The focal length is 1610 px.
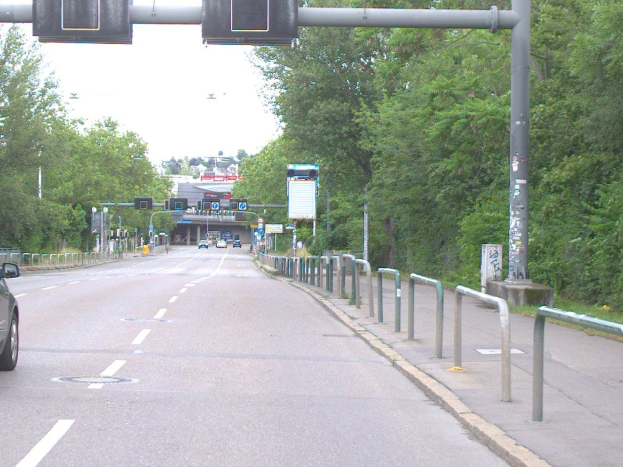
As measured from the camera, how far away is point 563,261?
3555 centimetres

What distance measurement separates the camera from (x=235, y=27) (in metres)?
30.2

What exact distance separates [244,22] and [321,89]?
145 ft

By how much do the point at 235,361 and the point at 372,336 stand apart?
5051mm

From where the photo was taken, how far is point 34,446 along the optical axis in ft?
36.8

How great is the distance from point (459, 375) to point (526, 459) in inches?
231

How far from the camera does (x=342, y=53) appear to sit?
233ft

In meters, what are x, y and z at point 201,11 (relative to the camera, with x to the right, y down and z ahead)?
(-2.08, -4.18, 30.47)

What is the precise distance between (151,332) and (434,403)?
28.5 ft

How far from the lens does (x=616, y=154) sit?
31111 mm

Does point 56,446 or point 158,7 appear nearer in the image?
point 56,446

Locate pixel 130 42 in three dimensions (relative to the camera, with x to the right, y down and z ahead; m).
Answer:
(-3.48, -3.66, 30.89)

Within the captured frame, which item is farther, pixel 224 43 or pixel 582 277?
pixel 582 277

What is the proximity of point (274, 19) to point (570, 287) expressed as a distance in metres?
8.65

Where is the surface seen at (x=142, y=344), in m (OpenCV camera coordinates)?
(-2.17, 1.42, 20.61)

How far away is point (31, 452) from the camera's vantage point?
10859 millimetres

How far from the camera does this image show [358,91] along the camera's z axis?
7344cm

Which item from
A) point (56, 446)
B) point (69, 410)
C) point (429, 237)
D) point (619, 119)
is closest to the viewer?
point (56, 446)

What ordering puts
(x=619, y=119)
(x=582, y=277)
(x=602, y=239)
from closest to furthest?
1. (x=619, y=119)
2. (x=602, y=239)
3. (x=582, y=277)

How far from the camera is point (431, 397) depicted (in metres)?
15.2

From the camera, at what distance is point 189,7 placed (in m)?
30.5

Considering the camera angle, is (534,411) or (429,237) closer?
(534,411)

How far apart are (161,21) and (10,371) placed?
16.0 meters
